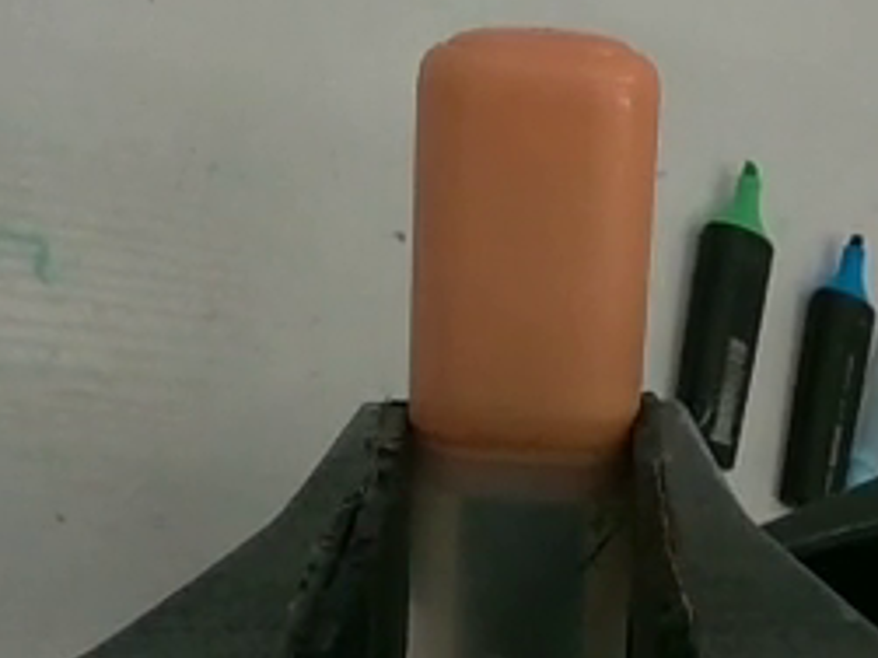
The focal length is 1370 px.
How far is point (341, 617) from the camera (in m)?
0.091
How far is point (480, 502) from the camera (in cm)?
13.4
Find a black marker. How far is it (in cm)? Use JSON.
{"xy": [837, 320], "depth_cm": 45.5}
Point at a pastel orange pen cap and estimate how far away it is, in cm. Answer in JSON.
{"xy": [536, 120], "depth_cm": 12.8}
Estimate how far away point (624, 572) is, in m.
0.135
